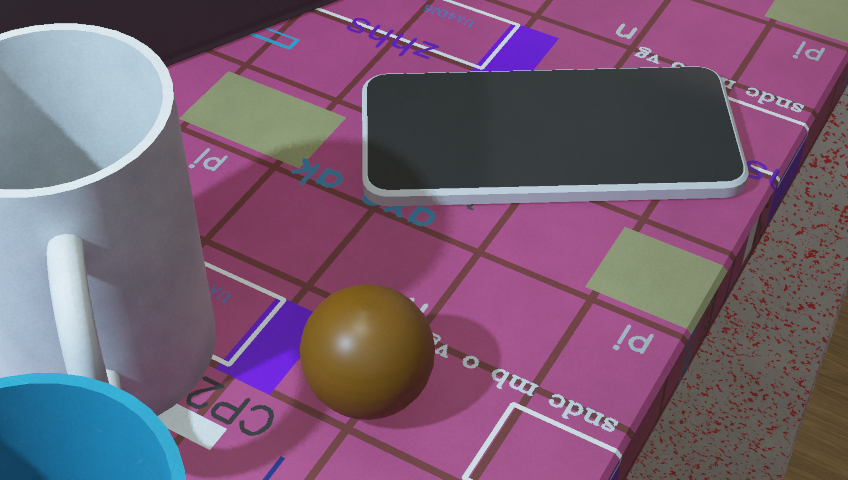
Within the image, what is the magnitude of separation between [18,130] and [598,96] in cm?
22.5

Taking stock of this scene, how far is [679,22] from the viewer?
1.919 ft

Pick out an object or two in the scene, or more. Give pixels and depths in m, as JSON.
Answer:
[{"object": "ball", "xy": [367, 351], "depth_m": 0.415}]

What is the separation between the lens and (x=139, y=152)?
1.229ft

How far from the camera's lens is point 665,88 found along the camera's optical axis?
0.543 metres

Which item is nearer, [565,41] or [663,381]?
[663,381]

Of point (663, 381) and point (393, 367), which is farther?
point (663, 381)

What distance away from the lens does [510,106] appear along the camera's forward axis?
53.6cm

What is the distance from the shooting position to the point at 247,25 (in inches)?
22.59

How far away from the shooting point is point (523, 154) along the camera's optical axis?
20.36 inches

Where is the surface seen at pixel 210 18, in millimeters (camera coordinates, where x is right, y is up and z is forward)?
(-87, 90, 558)

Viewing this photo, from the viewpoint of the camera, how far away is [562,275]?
486 mm

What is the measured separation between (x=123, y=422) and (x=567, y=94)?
0.275 metres

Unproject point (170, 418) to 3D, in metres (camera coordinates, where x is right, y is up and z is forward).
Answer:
(-0.082, -0.058, 0.445)

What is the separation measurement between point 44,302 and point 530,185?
0.189m

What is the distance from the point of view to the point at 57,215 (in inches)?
14.54

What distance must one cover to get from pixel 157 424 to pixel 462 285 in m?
0.191
